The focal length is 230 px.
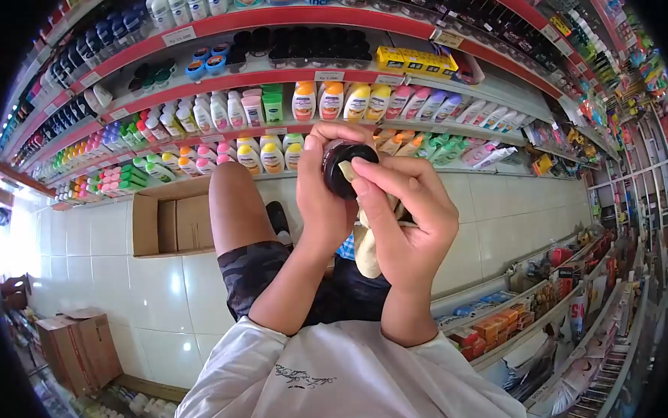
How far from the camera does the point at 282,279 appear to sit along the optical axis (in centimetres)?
28.4

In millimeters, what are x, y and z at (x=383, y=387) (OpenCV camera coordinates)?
(57, 211, 210)

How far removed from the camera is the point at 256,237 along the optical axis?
0.425 m

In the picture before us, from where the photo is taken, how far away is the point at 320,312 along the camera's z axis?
1.362ft

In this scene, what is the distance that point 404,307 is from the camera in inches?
9.18

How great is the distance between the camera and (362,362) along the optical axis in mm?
253

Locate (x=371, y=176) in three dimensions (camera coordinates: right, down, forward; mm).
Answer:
(27, -24, 165)

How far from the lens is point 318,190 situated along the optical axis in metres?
0.190

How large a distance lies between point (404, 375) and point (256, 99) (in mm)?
688

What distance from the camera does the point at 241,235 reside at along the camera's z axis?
0.415m

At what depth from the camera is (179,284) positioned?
192.5cm

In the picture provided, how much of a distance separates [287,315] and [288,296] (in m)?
0.036

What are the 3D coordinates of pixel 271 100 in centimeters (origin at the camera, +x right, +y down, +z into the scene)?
(-17.8, -30.6, 58.4)

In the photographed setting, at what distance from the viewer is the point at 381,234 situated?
0.564ft
